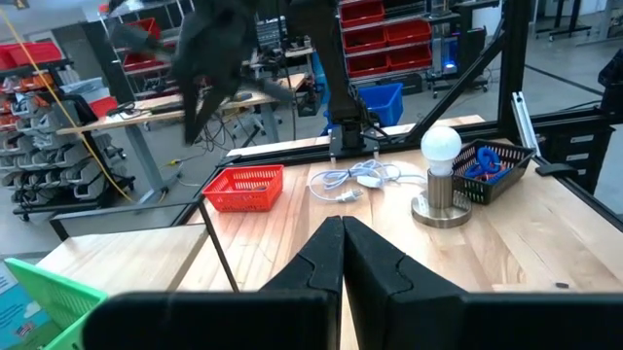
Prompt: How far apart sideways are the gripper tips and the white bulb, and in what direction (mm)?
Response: 182 mm right

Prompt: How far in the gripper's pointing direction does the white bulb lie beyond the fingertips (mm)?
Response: 370 mm

